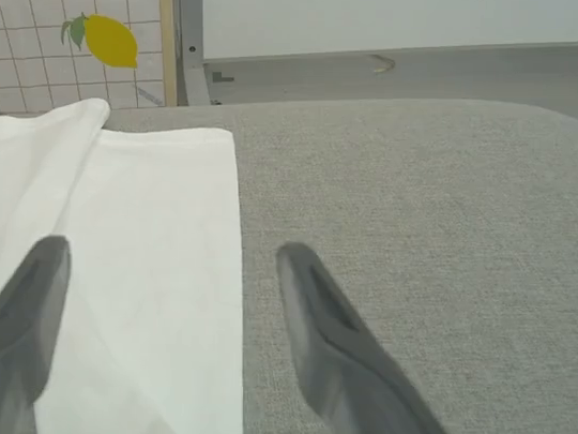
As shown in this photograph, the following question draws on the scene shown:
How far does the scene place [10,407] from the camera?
68mm

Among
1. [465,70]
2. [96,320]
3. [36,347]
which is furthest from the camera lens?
[465,70]

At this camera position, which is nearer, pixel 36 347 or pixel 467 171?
pixel 36 347

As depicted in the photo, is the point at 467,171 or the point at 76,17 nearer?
the point at 467,171

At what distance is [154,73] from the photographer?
2.769 ft

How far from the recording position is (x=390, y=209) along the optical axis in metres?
0.300

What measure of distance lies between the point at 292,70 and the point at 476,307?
93.4 cm

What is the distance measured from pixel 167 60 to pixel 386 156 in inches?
23.25

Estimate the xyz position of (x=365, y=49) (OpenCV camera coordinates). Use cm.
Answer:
(14.5, -32.6, 109.5)

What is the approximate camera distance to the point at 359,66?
115.4cm

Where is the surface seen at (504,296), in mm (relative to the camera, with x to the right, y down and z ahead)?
(92, 35, 262)

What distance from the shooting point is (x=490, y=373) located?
0.228 metres

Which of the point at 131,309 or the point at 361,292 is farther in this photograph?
the point at 361,292

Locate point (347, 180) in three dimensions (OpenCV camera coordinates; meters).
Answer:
(0.032, -0.021, 0.318)

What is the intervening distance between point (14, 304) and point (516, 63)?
4.298 feet

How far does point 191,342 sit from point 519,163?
23.5cm

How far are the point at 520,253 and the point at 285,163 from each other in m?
0.126

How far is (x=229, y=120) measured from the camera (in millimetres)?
366

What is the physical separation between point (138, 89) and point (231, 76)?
0.951 ft

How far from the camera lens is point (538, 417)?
21.7 cm

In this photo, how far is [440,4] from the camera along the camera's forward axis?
1.062 metres

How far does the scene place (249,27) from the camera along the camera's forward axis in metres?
1.011

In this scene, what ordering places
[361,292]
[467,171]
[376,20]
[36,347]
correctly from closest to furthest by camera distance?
[36,347] → [361,292] → [467,171] → [376,20]
